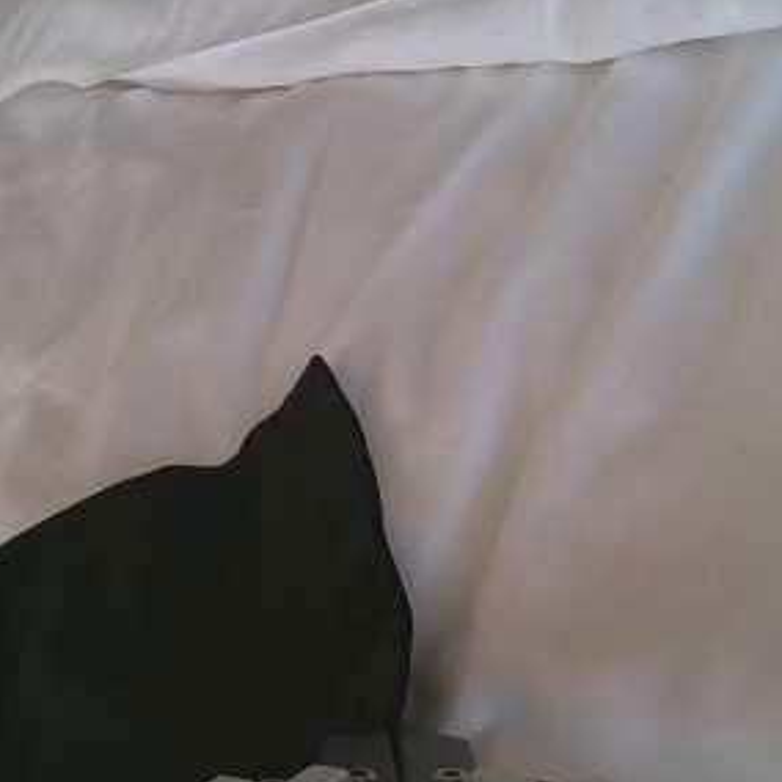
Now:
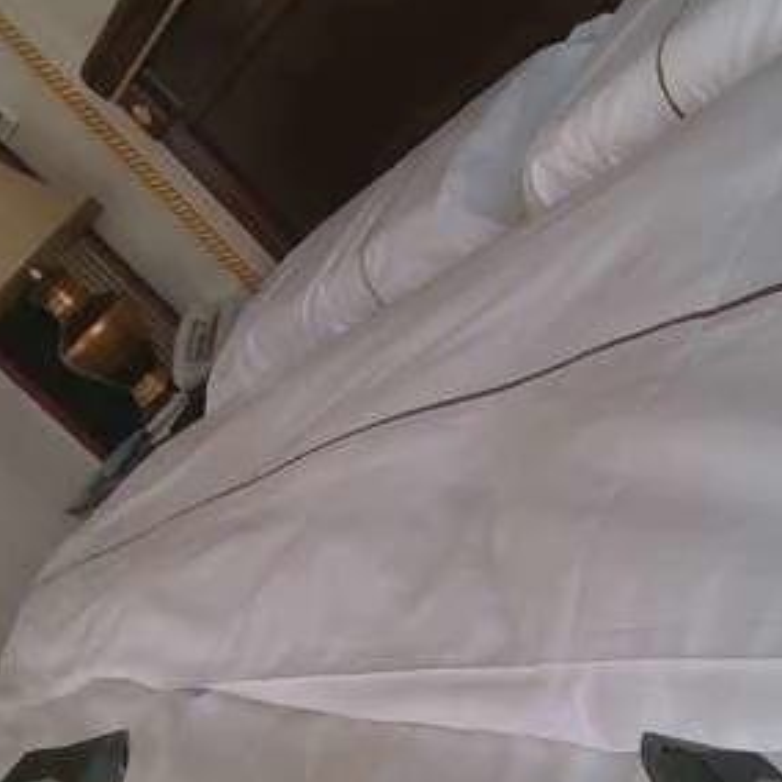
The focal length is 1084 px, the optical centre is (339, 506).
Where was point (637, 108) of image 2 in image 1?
out of view
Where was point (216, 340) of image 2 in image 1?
out of view
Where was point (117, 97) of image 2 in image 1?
out of view
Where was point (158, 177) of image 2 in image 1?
out of view
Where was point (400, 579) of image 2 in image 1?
out of view
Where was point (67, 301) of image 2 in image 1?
out of view
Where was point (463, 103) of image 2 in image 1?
out of view
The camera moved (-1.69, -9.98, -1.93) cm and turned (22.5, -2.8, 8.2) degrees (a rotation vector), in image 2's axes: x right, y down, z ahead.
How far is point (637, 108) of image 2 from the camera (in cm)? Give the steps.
In image 1: out of view, so can't triangulate
Depth by eye ≈ 91.7 cm
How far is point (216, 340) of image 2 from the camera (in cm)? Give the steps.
In image 1: out of view, so can't triangulate
Depth by eye ≈ 214.4 cm
